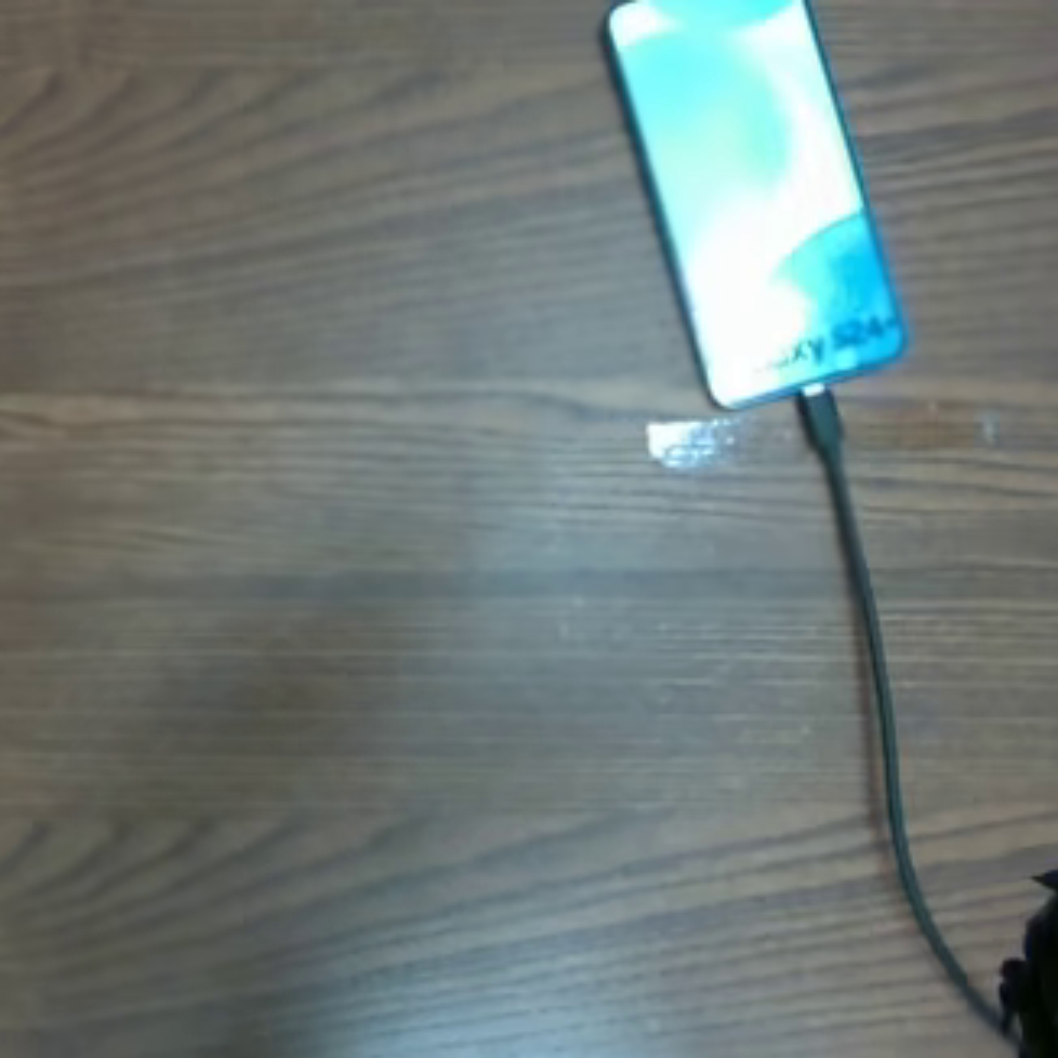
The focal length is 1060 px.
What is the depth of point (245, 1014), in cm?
39.8
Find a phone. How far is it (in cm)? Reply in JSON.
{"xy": [718, 60], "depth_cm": 38.9}
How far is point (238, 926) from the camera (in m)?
0.398
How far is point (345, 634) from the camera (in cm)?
39.7
